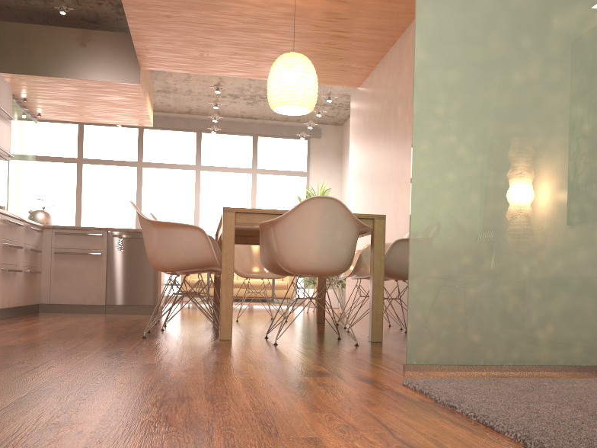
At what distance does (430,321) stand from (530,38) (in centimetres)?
130

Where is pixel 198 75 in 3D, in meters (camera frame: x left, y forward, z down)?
(1.46, 10.15, -2.16)

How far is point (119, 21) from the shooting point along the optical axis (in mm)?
8252

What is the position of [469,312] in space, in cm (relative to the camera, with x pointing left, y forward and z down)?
(-73, 280, 38)

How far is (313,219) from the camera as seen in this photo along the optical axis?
388 centimetres

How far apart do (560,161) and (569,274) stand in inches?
19.4

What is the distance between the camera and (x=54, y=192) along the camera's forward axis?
39.4 ft

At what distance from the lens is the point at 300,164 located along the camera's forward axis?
500 inches

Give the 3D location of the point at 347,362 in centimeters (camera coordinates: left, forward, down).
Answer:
(-22, 303, 63)

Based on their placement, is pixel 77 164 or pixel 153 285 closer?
pixel 153 285

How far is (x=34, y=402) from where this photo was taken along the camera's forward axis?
1.85 metres

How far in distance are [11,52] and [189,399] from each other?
274 inches

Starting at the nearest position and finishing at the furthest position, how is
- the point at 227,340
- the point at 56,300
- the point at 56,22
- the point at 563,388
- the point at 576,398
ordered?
the point at 576,398, the point at 563,388, the point at 227,340, the point at 56,300, the point at 56,22

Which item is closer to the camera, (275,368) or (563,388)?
(563,388)

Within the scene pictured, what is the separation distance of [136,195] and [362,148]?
5.53 m

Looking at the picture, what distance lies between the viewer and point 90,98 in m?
8.70

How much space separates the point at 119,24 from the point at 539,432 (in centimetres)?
786

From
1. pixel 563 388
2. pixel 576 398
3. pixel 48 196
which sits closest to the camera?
pixel 576 398

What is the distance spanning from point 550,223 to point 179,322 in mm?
3716

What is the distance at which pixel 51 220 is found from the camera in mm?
7286

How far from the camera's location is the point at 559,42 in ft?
9.74

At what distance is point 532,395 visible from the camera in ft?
6.57

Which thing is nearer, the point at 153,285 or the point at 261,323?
the point at 261,323
